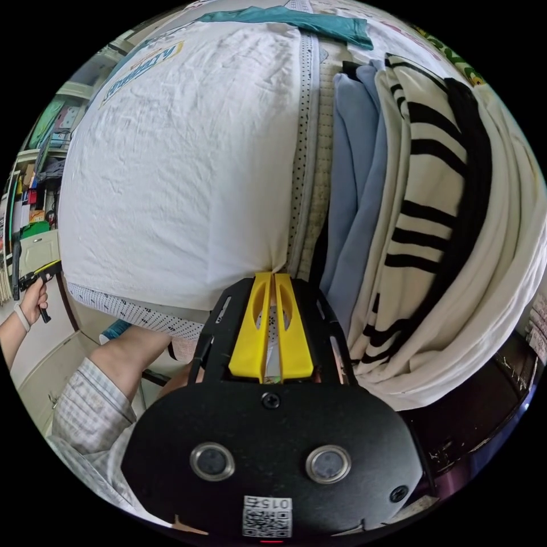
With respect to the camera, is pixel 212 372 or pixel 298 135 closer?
pixel 212 372

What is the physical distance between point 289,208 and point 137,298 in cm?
22.4

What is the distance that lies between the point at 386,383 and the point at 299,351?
0.136 metres

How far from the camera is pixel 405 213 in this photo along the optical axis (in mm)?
78

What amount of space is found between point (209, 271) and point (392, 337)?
0.185m

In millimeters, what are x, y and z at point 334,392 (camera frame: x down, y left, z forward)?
(40, -21, 45)

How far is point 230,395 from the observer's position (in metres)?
0.045

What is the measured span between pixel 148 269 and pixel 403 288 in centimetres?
25.3

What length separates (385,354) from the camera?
0.370ft

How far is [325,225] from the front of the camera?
0.151m

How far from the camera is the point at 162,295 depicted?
170 mm

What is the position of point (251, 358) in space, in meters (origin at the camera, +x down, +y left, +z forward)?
(0.035, 0.010, 0.064)

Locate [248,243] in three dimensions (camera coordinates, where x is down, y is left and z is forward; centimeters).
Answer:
(-3.3, 2.6, 15.1)

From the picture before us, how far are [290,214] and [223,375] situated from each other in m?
0.137

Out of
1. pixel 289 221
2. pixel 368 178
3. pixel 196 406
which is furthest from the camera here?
pixel 289 221

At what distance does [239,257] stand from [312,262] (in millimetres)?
74

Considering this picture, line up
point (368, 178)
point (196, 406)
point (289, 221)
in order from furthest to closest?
point (289, 221) > point (368, 178) > point (196, 406)

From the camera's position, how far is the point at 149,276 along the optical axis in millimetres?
161

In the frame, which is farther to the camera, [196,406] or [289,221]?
[289,221]

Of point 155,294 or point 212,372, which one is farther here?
point 155,294

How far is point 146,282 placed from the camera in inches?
6.43

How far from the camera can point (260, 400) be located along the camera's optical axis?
0.144ft

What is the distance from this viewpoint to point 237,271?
0.530 feet
